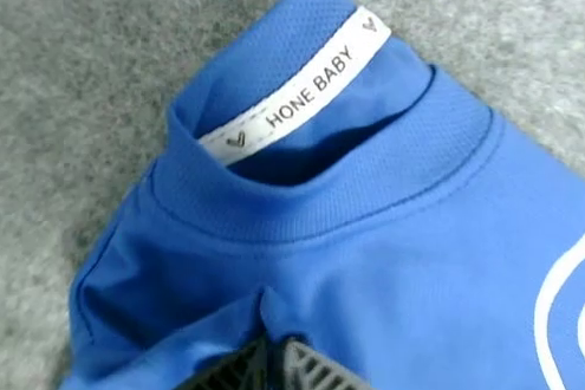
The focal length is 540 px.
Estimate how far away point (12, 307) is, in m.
0.151
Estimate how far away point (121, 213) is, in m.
0.144
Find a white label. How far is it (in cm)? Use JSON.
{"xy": [294, 90], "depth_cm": 13.9}
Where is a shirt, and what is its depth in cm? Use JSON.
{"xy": [389, 262], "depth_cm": 15.2}
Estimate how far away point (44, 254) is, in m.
0.152
